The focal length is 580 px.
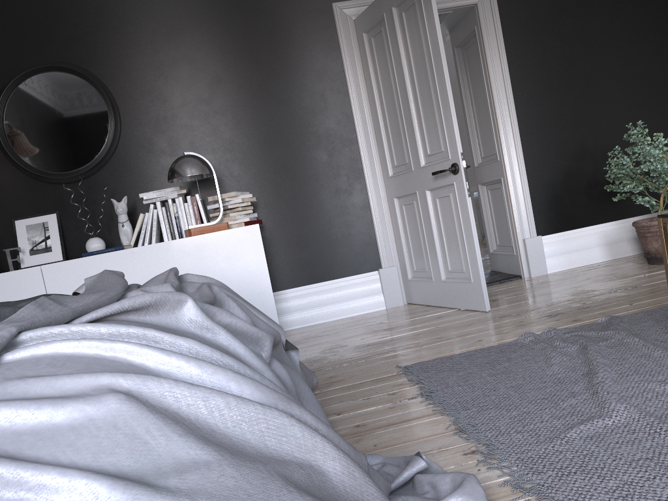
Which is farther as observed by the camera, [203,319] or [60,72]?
[60,72]

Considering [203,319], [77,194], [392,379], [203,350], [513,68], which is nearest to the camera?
[203,350]

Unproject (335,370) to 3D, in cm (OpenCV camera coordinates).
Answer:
(1, 59, 317)

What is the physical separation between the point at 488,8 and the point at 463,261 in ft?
7.59

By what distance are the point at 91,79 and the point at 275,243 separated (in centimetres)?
188

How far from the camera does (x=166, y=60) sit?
4534 mm

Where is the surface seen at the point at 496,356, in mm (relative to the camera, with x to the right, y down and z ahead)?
(786, 458, 2805)

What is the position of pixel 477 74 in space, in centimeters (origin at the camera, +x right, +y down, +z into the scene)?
(129, -170, 523)

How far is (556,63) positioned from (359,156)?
1.92 metres

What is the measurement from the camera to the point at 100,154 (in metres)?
4.46

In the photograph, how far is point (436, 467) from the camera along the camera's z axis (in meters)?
1.74

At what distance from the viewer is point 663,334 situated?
264 cm

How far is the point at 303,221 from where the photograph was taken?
4.74 m

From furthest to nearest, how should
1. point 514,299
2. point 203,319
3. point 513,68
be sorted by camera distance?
point 513,68, point 514,299, point 203,319

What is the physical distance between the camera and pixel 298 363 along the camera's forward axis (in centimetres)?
246

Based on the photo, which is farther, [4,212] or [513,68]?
[513,68]

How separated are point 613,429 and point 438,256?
2580 millimetres

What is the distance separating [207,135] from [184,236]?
880mm

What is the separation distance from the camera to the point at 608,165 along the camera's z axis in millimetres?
4617

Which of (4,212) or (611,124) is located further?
(611,124)

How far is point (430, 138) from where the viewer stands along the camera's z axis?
13.5ft

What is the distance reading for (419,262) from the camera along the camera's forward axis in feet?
15.1

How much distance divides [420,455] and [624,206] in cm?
423
